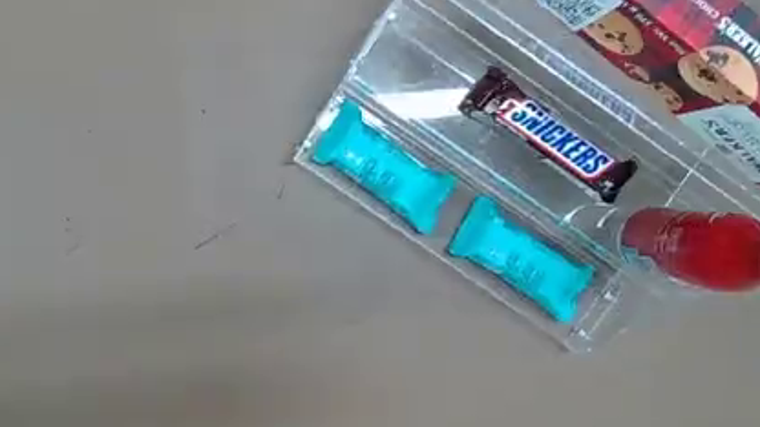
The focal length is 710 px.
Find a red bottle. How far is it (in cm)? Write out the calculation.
Pixel: (715, 250)
Edges: (725, 291), (731, 214)
Apparent size = √((731 - 725)² + (291 - 214)²) = 77 px
True size ≈ 4.9 cm
Distance from the camera = focal length × true size / apparent size = 710 × 4.9 / 77 = 45.2 cm
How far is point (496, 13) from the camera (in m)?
0.544
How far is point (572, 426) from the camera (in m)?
0.657
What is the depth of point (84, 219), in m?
0.638
